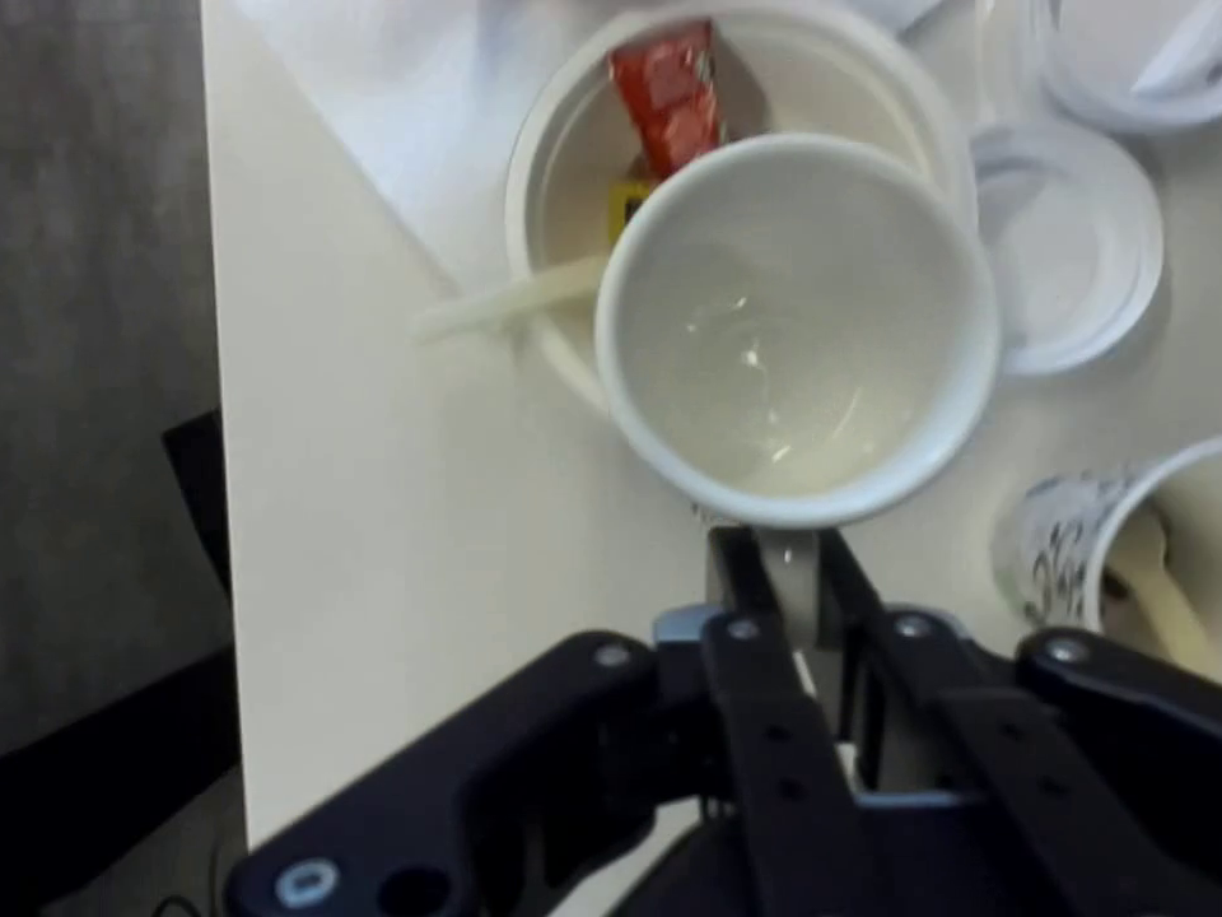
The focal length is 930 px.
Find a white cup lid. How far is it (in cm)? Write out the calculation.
Pixel: (1063, 189)
Edges: (1058, 122), (1088, 361)
Size in pixels = sqrt((1088 - 1058)^2 + (361 - 122)^2) = 241 px
Real size ≈ 8.8 cm
Depth = focal length * real size / size in pixels = 930 * 8.8 / 241 = 34.0 cm
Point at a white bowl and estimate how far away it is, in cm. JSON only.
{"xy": [820, 74], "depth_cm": 32.4}
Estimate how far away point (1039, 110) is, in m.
0.344
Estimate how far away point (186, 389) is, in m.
1.204
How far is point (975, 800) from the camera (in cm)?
9.2
